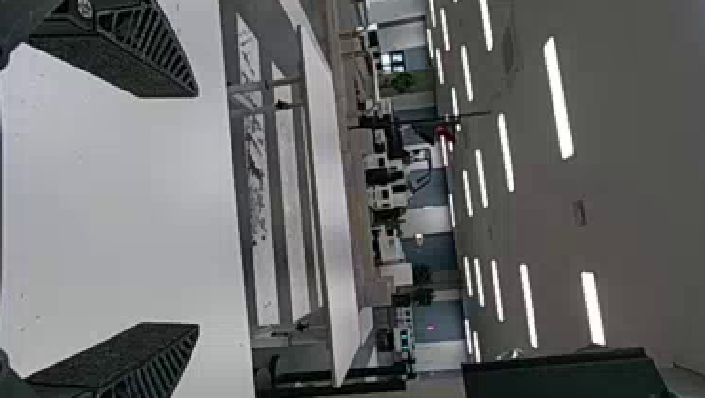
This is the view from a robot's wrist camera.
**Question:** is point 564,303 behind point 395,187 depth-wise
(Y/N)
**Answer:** N

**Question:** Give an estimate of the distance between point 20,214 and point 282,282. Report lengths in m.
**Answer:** approximately 2.98 metres

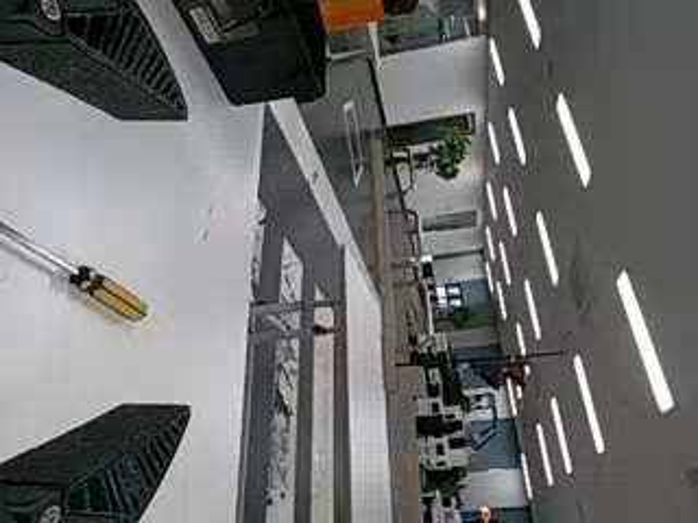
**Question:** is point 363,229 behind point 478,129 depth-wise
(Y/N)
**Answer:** N

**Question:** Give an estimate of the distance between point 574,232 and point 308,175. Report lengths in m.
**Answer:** approximately 3.69 metres

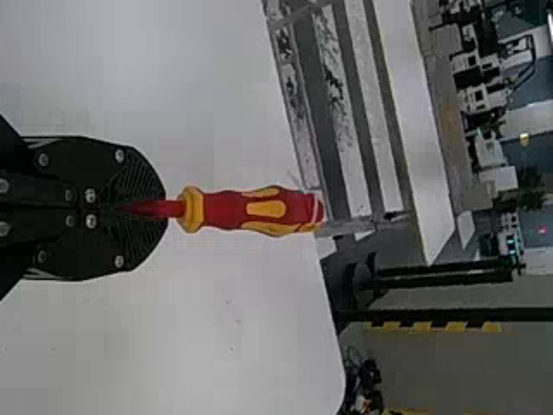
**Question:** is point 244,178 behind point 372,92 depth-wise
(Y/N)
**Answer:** N

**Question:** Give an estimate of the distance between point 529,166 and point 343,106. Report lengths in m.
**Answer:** approximately 11.78 metres

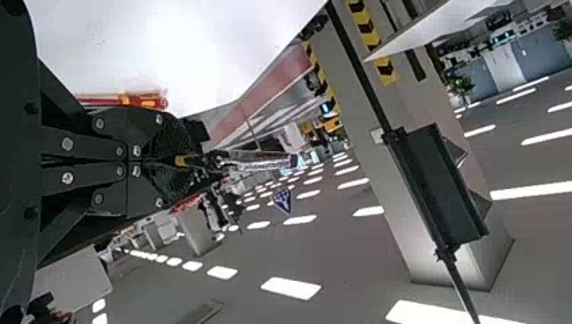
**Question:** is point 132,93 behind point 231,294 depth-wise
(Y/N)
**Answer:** N

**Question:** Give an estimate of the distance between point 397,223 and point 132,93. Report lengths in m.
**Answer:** approximately 2.74 metres

